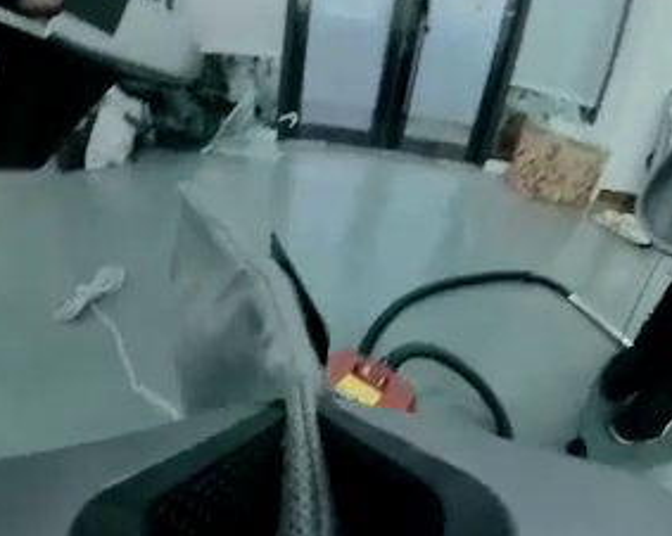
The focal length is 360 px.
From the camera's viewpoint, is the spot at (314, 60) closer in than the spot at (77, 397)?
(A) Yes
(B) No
B
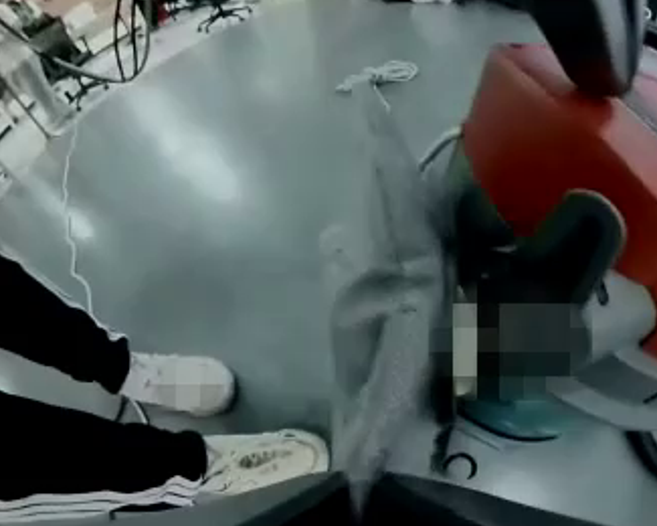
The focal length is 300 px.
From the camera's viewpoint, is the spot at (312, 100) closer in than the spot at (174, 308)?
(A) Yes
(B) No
B
